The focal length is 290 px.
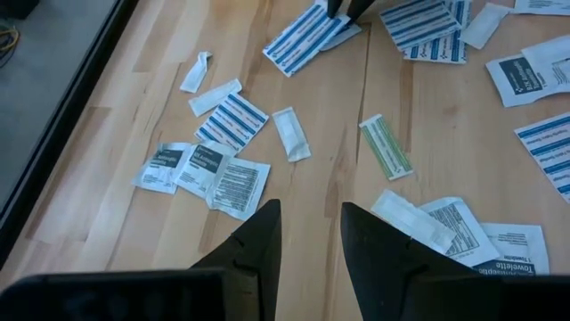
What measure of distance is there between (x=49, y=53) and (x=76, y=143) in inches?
91.26

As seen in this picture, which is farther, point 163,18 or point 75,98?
point 163,18

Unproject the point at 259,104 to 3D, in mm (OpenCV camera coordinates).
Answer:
(-29, -61, 305)

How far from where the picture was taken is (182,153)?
301mm

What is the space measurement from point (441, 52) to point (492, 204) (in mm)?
149

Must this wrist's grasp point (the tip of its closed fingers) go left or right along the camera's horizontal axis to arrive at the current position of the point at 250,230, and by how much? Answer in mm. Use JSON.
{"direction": "left", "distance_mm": 20}

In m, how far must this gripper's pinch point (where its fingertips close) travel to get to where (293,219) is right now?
0.140

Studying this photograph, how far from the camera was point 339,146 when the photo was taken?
262mm

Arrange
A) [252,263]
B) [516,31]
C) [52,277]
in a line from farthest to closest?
[516,31], [252,263], [52,277]

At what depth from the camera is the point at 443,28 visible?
0.282 metres

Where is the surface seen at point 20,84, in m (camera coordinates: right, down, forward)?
(-1.822, -0.538, 1.953)

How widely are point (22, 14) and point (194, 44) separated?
116.55 inches

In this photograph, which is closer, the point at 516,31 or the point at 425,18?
the point at 516,31

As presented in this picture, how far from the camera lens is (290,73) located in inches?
12.18

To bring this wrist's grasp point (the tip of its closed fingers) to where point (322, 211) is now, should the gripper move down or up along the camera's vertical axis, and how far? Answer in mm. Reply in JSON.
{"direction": "down", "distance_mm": 22}

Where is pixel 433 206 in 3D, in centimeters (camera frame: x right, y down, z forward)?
(11.2, 3.3, 22.1)

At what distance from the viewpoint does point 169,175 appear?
0.968 feet

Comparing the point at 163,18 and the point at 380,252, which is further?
the point at 163,18

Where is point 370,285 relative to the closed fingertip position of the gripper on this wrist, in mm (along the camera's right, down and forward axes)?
(12, 15, -31)

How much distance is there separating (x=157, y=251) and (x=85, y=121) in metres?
0.217

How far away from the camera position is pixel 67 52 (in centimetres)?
197.2

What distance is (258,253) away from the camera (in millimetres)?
66

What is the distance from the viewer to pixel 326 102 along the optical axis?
11.19 inches

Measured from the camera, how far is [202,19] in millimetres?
387

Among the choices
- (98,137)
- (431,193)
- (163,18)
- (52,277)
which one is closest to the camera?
(52,277)

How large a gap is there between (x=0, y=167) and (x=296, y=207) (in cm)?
217.3

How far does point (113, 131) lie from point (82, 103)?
0.077m
